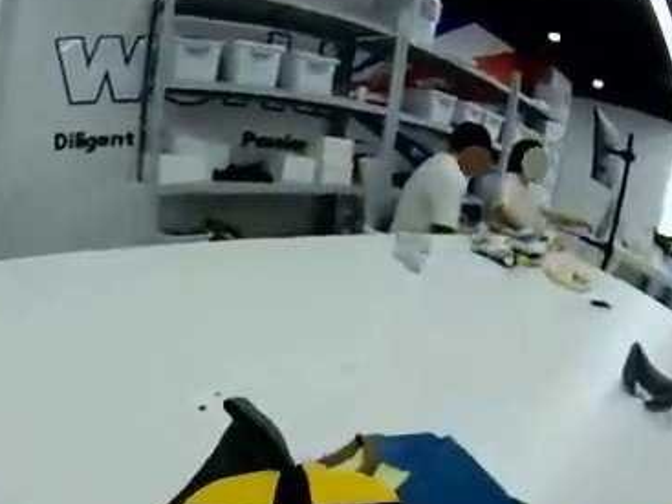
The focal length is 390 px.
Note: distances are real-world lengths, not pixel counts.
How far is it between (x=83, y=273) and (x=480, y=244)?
1.257 metres

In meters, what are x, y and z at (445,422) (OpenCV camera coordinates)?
(0.154, 0.221, 0.471)

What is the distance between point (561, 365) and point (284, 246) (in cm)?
74.7

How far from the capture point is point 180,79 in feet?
5.630

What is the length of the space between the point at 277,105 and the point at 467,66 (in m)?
1.564

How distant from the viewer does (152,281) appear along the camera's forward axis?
0.716 m

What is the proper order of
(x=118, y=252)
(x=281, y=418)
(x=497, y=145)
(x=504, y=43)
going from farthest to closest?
(x=504, y=43), (x=497, y=145), (x=118, y=252), (x=281, y=418)

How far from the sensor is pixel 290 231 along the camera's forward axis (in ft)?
9.593

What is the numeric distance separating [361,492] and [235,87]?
6.770ft

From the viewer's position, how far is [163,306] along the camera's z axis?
0.629 meters

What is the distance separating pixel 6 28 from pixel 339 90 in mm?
2435

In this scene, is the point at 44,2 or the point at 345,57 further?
the point at 345,57

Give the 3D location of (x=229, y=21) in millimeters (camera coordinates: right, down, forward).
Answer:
(-651, -1602, 2252)

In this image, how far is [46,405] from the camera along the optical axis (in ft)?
1.127

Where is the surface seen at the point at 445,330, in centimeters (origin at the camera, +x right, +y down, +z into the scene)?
(21.8, 14.8, 72.9)

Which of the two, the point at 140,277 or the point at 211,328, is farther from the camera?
the point at 140,277

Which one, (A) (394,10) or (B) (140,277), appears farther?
(A) (394,10)

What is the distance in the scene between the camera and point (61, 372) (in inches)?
15.90

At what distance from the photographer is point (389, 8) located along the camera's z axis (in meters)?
2.569

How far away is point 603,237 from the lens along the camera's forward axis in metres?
1.766

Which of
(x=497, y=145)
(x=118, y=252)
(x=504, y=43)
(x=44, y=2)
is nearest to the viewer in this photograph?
(x=118, y=252)

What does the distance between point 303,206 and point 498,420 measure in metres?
2.544

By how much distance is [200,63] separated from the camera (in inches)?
70.29
